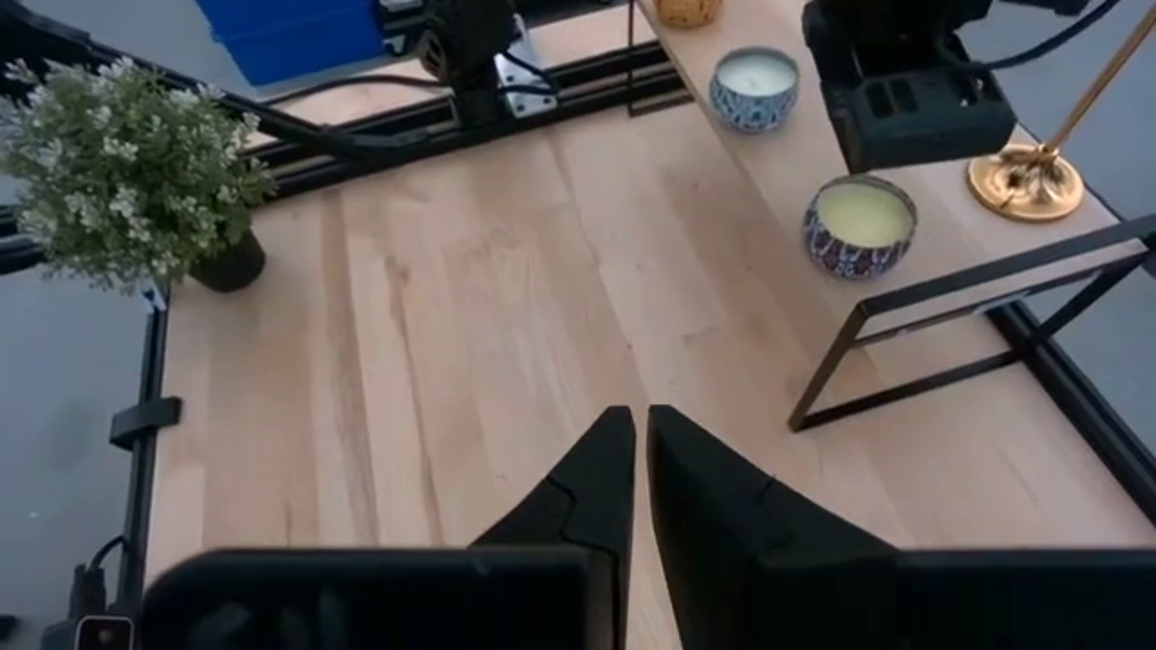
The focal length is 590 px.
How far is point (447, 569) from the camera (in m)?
0.034
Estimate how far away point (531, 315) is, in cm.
54.4
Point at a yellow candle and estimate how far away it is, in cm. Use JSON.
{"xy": [864, 215], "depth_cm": 34.5}
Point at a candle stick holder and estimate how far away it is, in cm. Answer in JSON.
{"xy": [1025, 183], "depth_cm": 37.2}
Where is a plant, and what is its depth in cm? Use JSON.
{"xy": [141, 192], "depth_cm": 43.5}
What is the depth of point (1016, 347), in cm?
47.8
